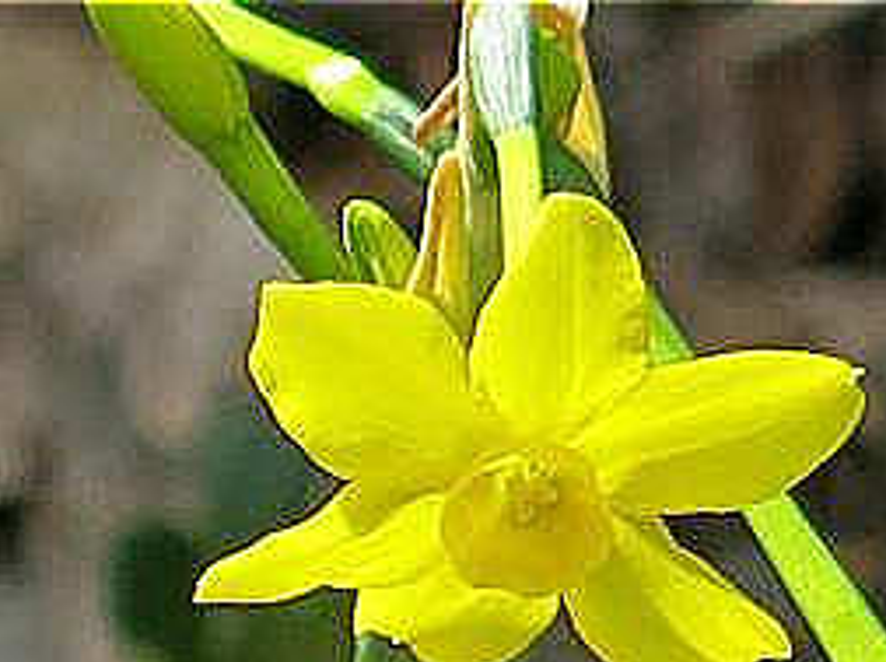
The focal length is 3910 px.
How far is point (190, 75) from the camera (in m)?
0.174
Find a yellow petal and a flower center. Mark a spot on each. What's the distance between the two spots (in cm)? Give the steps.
Yellow petal: at (723, 429), depth ≈ 15.0 cm
Flower center: at (527, 523), depth ≈ 15.4 cm
Offset in the image plane ≈ 0.8 cm
Depth offset = 15.4 − 15.0 = 0.4 cm
Total distance = √(offset in the image plane² + depth offset²) = √(0.8² + 0.4²) = 0.9 cm
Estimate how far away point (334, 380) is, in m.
0.149
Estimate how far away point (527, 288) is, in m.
0.147
